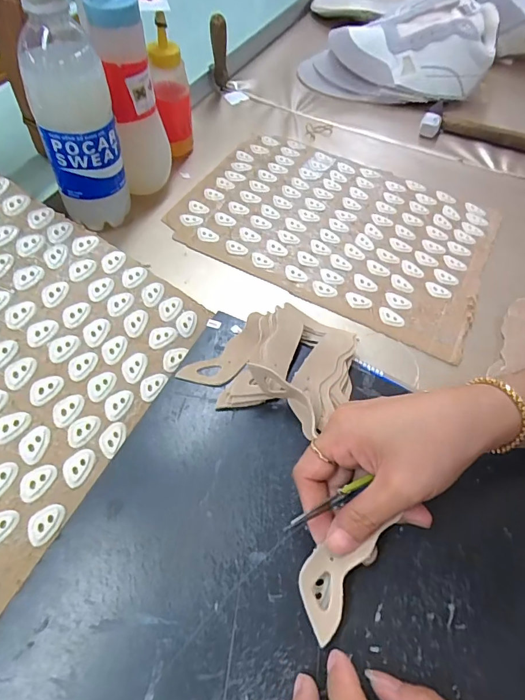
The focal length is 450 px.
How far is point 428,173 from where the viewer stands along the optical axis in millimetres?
559

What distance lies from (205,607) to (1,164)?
47.2 cm

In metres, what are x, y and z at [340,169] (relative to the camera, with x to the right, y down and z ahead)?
(0.095, -0.219, 0.542)

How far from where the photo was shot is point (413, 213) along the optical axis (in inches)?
19.90

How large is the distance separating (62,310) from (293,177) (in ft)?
1.032

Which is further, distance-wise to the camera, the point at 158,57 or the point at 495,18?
the point at 495,18

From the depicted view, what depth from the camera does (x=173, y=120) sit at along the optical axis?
50.6cm

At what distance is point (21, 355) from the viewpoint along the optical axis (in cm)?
32.8

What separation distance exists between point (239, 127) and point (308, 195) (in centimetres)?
16.4

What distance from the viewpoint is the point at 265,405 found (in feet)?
1.095

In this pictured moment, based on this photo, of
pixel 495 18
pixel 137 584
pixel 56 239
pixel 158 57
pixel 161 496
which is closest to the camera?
pixel 137 584

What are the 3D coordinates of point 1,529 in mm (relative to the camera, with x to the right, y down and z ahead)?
(-163, 112, 280)

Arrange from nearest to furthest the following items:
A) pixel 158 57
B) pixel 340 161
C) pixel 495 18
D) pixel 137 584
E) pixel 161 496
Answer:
pixel 137 584, pixel 161 496, pixel 158 57, pixel 340 161, pixel 495 18

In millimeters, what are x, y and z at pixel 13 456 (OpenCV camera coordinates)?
(-166, 71, 300)

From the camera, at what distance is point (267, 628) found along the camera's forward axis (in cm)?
25.6

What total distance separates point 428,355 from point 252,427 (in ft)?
0.580

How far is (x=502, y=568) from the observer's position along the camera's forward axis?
11.16 inches

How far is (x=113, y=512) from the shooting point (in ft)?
0.935

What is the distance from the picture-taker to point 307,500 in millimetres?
262

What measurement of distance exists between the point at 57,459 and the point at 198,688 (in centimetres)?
16.5

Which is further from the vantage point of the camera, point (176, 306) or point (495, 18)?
point (495, 18)

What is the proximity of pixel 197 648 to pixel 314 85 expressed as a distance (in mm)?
703

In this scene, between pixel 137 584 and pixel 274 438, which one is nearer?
pixel 137 584
